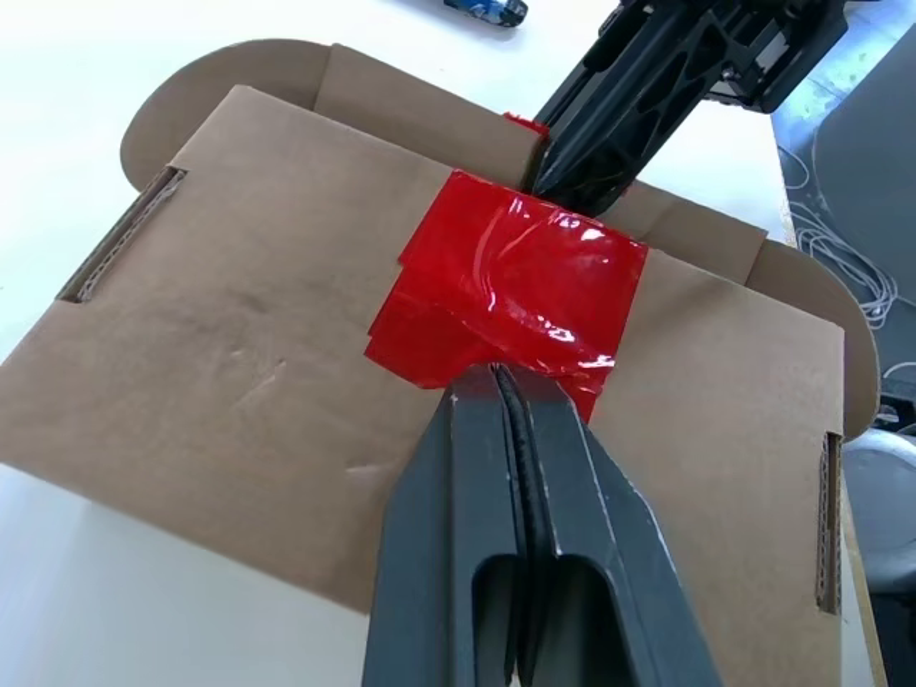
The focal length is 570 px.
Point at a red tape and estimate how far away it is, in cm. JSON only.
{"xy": [510, 294], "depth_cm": 11.4}
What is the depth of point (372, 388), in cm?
10.1
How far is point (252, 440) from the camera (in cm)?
9.2
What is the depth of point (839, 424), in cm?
11.2
